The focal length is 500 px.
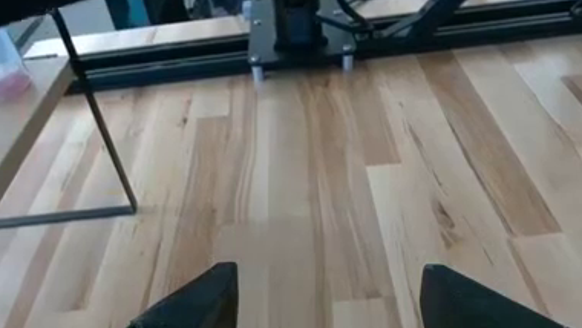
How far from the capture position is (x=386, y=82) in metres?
0.554

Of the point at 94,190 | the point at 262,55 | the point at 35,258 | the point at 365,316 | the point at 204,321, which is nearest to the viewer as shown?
the point at 204,321

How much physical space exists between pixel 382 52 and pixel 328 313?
1.200 ft

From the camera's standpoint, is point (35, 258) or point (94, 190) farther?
point (94, 190)

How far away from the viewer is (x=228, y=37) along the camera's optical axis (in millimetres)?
650

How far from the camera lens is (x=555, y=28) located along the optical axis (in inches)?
23.06

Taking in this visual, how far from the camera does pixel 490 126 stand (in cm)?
46.8

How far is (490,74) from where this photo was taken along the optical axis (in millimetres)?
540

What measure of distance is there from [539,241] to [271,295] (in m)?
0.197

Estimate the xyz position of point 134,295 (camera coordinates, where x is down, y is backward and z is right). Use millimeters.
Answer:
(96, -357, -115)

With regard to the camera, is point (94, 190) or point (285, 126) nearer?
point (94, 190)

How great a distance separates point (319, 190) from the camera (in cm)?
42.5

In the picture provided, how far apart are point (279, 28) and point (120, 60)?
8.46 inches

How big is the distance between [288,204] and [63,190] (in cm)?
21.9

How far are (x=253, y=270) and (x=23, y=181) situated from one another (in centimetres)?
27.2

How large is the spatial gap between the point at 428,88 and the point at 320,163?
0.165m

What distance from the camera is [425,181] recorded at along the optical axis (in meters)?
0.418

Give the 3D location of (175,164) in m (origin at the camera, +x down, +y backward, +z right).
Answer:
(0.001, -0.478, -0.111)

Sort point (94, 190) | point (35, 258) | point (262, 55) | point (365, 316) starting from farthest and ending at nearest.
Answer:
1. point (262, 55)
2. point (94, 190)
3. point (35, 258)
4. point (365, 316)

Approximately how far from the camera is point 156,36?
711 millimetres

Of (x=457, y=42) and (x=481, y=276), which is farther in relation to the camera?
(x=457, y=42)

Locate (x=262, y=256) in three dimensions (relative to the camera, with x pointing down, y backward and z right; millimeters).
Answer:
(71, -373, -21)

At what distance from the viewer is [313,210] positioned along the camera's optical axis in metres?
0.407
